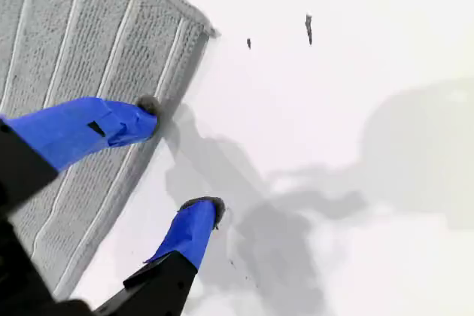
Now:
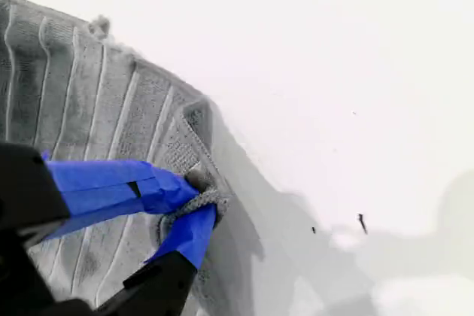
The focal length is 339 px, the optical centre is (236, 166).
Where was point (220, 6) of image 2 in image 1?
out of view
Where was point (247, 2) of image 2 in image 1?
out of view
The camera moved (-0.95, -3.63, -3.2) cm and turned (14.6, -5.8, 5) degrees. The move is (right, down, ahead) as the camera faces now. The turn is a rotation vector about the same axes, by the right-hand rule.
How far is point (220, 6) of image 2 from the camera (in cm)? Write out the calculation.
In image 1: out of view, so can't triangulate
Depth ≈ 18.1 cm
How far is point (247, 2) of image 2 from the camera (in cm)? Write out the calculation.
In image 1: out of view, so can't triangulate
Depth ≈ 17.5 cm
